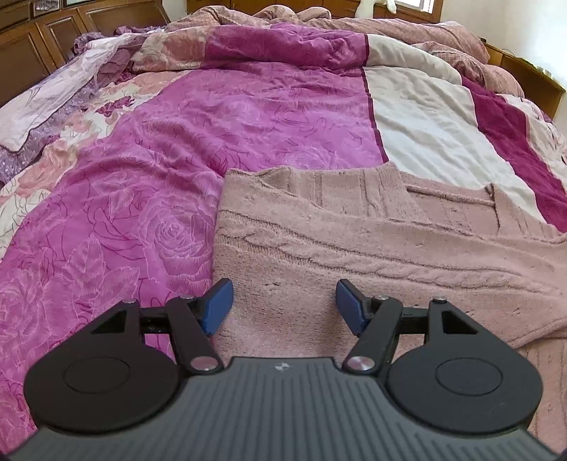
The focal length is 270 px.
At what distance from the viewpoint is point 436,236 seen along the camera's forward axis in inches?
7.89

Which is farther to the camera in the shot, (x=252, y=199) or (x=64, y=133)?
(x=64, y=133)

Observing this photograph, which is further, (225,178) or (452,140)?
(452,140)

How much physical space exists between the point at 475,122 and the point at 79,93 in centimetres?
92.0

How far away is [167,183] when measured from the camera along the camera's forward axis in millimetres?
254

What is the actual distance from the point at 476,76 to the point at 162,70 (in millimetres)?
908

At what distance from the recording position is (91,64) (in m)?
0.443

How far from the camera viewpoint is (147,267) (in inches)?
7.20

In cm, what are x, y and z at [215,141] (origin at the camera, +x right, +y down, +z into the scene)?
(-7.9, -9.4, 29.0)

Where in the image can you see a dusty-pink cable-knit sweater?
(372,241)

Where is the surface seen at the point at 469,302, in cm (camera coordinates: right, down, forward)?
(13.8, 6.0, 15.6)

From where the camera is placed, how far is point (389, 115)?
0.404 meters

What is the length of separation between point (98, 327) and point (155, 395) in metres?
0.041

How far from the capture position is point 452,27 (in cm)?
72.7

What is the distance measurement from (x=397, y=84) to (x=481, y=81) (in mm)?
392

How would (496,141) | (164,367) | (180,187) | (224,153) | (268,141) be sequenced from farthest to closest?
(496,141)
(268,141)
(224,153)
(180,187)
(164,367)

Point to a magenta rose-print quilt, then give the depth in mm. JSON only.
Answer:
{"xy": [149, 184], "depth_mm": 250}

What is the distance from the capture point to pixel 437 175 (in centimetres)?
30.3

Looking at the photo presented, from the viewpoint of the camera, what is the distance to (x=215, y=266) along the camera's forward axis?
0.574ft
